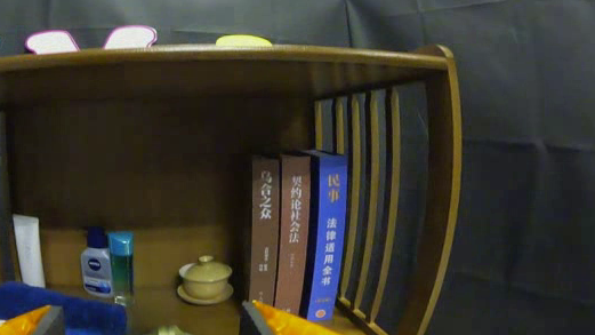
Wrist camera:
**Give me the range from the camera to the lidded cup at pixel (204, 279). (in centimeters) Format: JSON**
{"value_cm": 52.7}

**Which is farther out, the towel at pixel (86, 333) or the surface at (432, 14)? Format: JSON**
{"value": "surface at (432, 14)"}

**Could you figure out which of the surface at (442, 33) and the surface at (308, 277) is farther away? Format: JSON**
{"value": "surface at (442, 33)"}

